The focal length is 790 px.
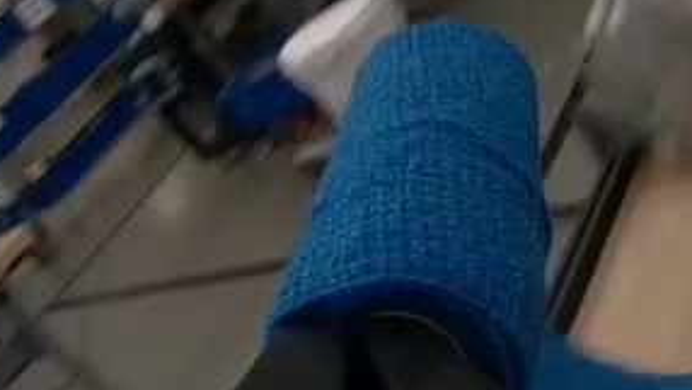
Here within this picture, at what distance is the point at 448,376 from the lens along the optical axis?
7.9 cm

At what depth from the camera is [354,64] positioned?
2.721 m

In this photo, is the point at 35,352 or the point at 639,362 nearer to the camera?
the point at 639,362

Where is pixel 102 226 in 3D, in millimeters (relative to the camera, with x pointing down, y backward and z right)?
(210, -5118, -1633)

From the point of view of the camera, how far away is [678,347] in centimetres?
53.4

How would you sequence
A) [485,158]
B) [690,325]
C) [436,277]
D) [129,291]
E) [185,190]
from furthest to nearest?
[185,190] → [129,291] → [690,325] → [485,158] → [436,277]

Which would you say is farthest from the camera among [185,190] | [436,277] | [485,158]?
[185,190]

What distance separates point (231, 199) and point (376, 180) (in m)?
3.916

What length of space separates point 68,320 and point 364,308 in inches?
173.13

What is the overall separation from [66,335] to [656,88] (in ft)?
12.741

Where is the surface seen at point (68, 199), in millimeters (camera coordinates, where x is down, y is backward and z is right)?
(34, -5312, -1937)

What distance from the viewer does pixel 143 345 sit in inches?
128.84

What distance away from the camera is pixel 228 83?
3.447m

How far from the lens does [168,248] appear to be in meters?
4.053

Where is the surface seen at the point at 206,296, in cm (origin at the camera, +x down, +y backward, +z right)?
(42.6, -325.4, -59.0)

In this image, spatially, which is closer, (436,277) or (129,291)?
(436,277)

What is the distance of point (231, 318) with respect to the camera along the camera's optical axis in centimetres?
293.4

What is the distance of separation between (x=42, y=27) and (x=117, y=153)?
1000 millimetres

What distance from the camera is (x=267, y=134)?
4.284m

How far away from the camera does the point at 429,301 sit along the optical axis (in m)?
0.096

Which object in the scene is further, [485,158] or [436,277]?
[485,158]

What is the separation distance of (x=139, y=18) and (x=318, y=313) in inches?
157.75

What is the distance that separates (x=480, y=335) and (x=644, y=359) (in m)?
0.494
